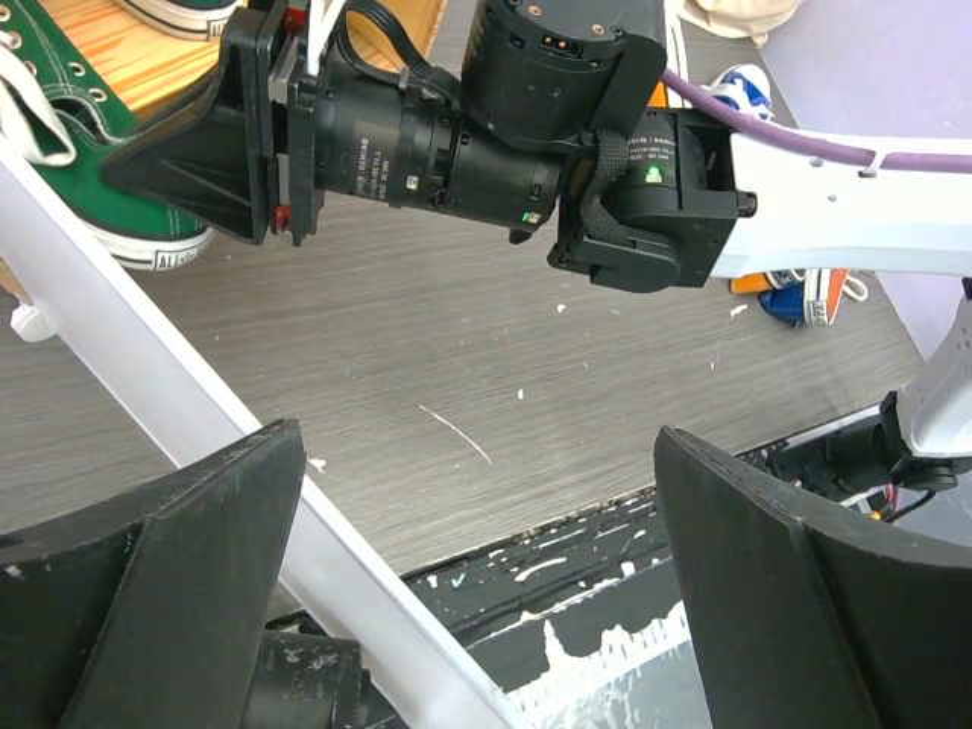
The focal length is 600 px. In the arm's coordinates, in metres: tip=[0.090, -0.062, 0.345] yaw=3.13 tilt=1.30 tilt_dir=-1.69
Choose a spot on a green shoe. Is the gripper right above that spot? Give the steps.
Green shoe: pixel (63, 117)
Going straight down, the gripper lands at: (320, 555)
Error right in the picture ~ -0.166 m
Error up in the picture ~ 0.180 m
Picture right, in the arm's axes = (cos(yaw), sin(yaw)) = (cos(3.13), sin(3.13)) = (-1.000, 0.012)
Picture up, in the arm's axes = (-sin(yaw), cos(yaw)) = (-0.012, -1.000)
Move = error right * picture right + error up * picture up = -0.166 * (-1.000, 0.012) + 0.180 * (-0.012, -1.000) = (0.164, -0.182) m
Target = tip + move = (0.090, -0.062) + (0.164, -0.182) = (0.254, -0.244) m
Distance to move = sqrt(0.164**2 + (-0.182)**2) = 0.245 m
Lined up (within 0.02 m)? 0.245 >= 0.02, so no
